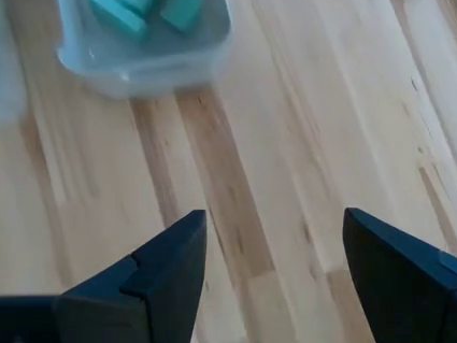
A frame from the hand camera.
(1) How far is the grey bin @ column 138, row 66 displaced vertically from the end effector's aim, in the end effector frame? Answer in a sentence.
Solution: Viewed through the wrist-mounted camera, the grey bin @ column 138, row 66 is displaced vertically from the gripper's boresight by 3.0 cm up.
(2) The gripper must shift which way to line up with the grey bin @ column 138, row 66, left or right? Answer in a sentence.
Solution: With the gripper as reference, the grey bin @ column 138, row 66 sits to the left.
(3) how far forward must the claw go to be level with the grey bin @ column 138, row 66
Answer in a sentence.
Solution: Along the tool axis, the grey bin @ column 138, row 66 sits beyond the tool tip by 18.6 cm.
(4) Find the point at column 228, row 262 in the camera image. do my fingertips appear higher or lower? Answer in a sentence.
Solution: The fingertips are higher in the camera image.
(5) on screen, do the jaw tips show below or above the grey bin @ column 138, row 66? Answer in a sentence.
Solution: In the camera image, the jaw tips are below the grey bin @ column 138, row 66.
